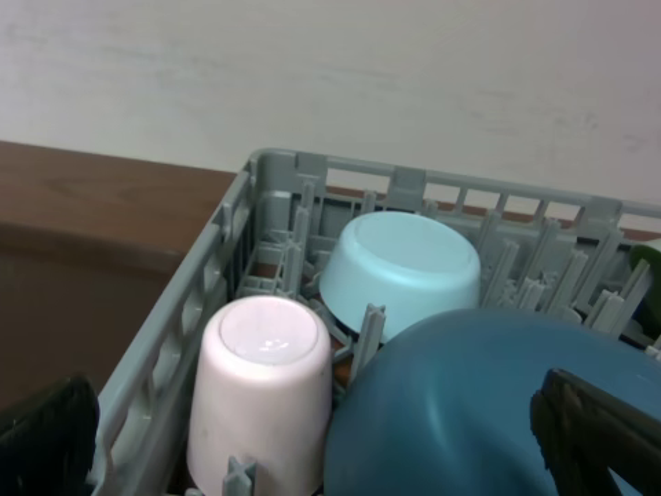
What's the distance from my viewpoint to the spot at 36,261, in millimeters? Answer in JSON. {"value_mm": 380}
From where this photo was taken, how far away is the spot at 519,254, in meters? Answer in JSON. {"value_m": 0.453}
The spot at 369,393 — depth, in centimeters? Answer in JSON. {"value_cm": 19.3}
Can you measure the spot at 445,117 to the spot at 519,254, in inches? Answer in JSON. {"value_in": 8.4}
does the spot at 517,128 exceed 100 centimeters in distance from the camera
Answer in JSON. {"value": false}
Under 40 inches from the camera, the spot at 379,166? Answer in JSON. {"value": true}
